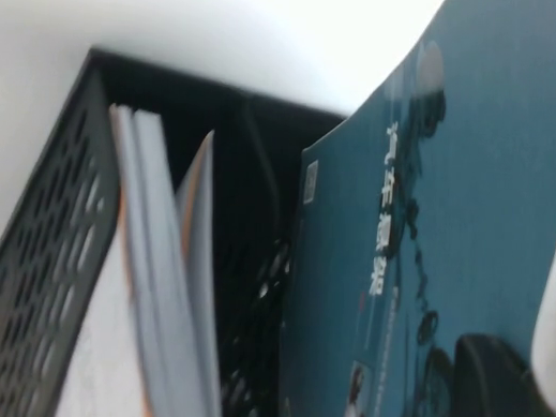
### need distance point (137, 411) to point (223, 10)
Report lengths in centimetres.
Around 20.8 cm.

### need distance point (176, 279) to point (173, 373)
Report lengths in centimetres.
Around 4.0 cm.

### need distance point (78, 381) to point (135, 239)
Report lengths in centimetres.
Around 7.5 cm.

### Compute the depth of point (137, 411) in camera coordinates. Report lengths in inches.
I'd say 9.1 in.

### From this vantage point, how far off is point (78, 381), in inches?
The camera is 11.3 in from point (78, 381).

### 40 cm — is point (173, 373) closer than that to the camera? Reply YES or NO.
YES.

